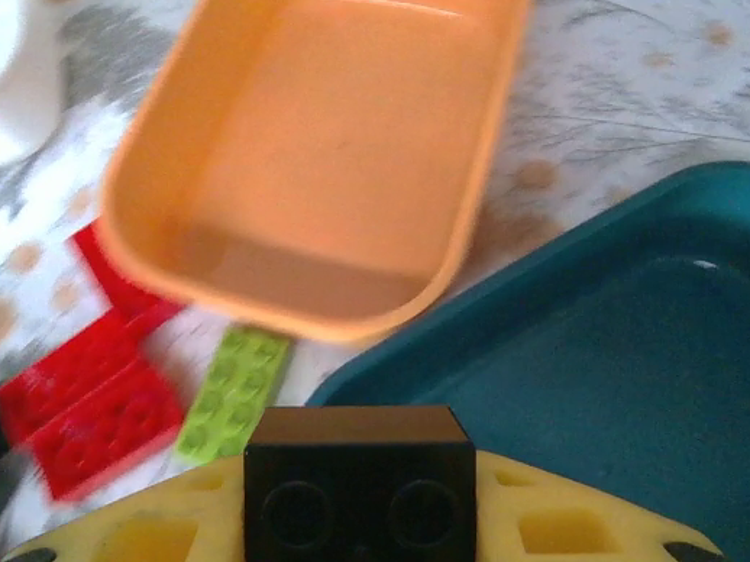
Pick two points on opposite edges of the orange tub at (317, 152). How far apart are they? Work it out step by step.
Real size ≈ 16.2 cm
Edges: (164, 66), (493, 153)
Size in the image = √((493 - 164)² + (153 - 66)²) = 340 px
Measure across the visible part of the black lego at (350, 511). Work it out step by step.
Real size ≈ 3.1 cm
Edges: (243, 511), (477, 511)
Size in the image = 477 - 243 = 234 px
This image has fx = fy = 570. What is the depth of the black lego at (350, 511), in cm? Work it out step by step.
Distance = focal length × real size / size in the image = 570 × 3.1 / 234 = 7.6 cm
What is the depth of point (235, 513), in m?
0.07
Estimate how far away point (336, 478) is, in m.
0.07
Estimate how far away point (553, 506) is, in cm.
7.1
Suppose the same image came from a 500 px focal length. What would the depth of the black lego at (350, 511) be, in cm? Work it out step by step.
Distance = focal length × real size / size in the image = 500 × 3.1 / 234 = 6.6 cm
